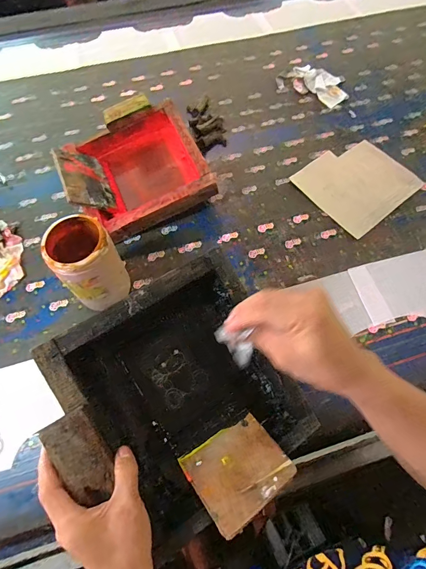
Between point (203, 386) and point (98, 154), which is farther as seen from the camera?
point (98, 154)

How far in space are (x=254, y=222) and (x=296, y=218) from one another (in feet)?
0.286

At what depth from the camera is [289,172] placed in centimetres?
73.6

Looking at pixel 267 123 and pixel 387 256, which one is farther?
pixel 267 123

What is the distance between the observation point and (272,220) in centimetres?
68.8

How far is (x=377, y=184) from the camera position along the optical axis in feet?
2.351

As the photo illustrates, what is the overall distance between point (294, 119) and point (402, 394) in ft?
2.296

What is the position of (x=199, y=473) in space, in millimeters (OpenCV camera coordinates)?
(-16, 212, 381)

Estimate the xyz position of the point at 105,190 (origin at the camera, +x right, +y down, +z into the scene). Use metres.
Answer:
(-0.211, -0.185, 0.667)

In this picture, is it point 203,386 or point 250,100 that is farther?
point 250,100

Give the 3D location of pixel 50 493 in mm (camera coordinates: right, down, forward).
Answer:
(-147, 188, 305)

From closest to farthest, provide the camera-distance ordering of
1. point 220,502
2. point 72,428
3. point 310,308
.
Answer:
1. point 310,308
2. point 72,428
3. point 220,502

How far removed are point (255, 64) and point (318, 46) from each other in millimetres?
189

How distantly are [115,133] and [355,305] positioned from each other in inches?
23.06

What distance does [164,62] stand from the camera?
896 millimetres

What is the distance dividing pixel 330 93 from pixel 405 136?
8.16 inches

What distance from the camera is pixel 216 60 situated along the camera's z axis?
2.957 ft

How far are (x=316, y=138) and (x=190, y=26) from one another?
0.508m

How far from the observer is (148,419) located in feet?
1.340

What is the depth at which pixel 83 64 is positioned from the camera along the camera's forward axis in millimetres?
907

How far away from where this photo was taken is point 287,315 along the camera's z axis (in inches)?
11.46

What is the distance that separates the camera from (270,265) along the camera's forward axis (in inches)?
25.52

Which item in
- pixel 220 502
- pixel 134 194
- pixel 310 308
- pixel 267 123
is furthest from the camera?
pixel 267 123
